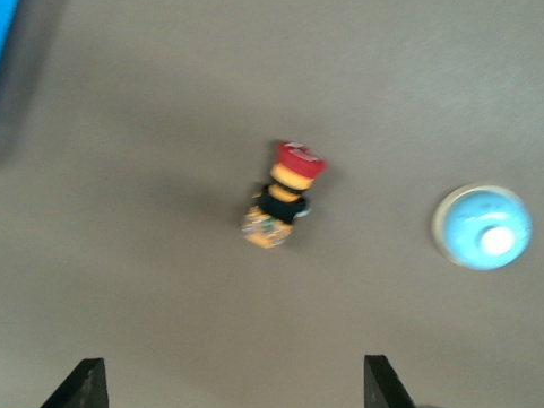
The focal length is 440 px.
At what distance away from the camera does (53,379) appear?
1.367 feet

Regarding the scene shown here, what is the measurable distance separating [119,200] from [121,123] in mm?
64

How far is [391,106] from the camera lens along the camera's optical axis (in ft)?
1.077

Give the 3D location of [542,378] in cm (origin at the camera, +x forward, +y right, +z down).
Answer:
(37.0, 22.8, 14.7)

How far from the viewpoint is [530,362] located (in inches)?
14.47

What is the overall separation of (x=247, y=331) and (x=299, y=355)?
0.166ft

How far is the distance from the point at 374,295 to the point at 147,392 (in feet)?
0.762

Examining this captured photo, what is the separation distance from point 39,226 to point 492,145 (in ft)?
1.242

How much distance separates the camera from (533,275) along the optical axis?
0.350 m

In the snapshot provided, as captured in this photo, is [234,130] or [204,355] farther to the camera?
[204,355]

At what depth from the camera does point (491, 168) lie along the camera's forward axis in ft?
1.092

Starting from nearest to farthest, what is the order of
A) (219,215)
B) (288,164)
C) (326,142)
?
(288,164), (326,142), (219,215)

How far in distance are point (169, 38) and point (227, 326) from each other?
0.797 feet

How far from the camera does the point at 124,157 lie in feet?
1.169

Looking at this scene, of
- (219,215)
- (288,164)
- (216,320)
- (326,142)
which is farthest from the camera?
(216,320)

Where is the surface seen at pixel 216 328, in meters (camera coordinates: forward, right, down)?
(0.387, -0.049, 0.110)

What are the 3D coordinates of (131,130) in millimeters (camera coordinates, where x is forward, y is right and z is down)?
(350, -113, -59)

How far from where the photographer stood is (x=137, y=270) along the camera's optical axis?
38.0cm

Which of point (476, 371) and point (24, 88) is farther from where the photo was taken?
point (476, 371)

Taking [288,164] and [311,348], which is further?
[311,348]

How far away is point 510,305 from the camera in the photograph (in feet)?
1.173

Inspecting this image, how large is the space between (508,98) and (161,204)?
27.9 cm

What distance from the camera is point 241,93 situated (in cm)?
33.5
